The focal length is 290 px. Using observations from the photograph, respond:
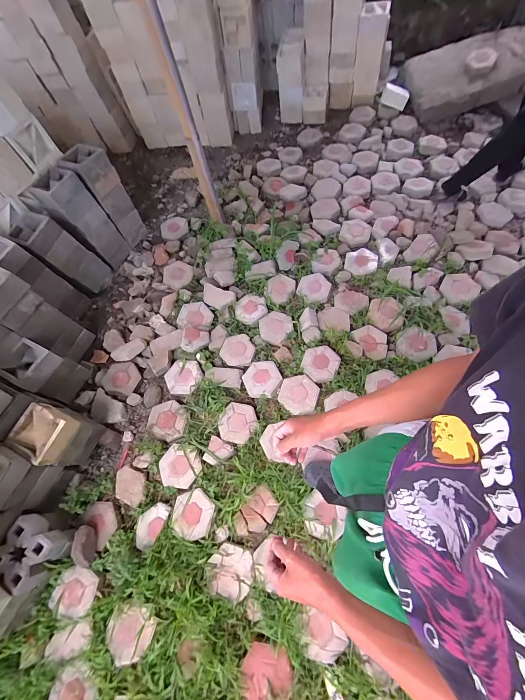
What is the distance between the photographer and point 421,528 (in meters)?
0.326

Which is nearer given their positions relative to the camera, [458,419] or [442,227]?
[458,419]

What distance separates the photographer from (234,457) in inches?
57.21

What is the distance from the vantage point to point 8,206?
4.986 feet

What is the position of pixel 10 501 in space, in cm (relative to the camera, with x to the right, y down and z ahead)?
(-100.8, 60.5, 120.5)

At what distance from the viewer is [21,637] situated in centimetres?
120.0

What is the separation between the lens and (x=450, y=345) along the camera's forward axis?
1.536 m

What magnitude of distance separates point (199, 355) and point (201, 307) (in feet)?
1.009

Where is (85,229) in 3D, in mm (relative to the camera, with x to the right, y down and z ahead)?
(-1030, -700, 1734)

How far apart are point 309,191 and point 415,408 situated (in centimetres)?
213.9

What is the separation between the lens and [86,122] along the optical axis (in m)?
2.156

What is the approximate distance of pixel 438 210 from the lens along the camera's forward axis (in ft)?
6.554

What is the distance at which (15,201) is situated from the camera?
1535 millimetres

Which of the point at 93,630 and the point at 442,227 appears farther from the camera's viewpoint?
the point at 442,227

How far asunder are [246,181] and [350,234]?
0.872m

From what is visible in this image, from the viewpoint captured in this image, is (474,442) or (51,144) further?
(51,144)

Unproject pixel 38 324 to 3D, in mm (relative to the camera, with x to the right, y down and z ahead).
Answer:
(-1079, -124, 1446)

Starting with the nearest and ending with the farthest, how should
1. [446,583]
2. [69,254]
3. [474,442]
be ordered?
[474,442]
[446,583]
[69,254]

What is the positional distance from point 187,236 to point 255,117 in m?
1.203

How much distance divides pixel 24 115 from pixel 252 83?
1.483 m

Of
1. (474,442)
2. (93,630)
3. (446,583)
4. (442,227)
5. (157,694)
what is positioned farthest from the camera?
(442,227)

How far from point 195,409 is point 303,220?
1505mm

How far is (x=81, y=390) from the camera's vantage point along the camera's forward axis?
1613 millimetres
